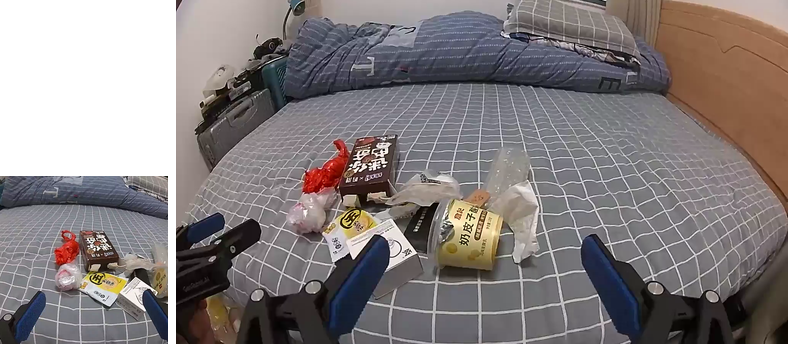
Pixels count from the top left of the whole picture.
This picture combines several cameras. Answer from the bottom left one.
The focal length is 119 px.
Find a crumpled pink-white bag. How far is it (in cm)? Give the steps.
Pixel: (68, 278)
Edges: (55, 282), (81, 272)
Apparent size = √((81 − 55)² + (282 − 272)²) = 28 px
Physical size ≈ 6.4 cm
Depth = focal length × physical size / apparent size = 119 × 6.4 / 28 = 27.2 cm
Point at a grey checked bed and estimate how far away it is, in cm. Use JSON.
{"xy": [17, 268], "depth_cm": 30.1}
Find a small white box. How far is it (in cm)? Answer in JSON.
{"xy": [133, 299], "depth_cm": 22.6}
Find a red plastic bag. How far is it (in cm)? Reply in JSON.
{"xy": [67, 249], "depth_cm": 33.3}
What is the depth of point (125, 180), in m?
0.918
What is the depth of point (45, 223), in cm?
57.7
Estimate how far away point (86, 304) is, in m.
0.252
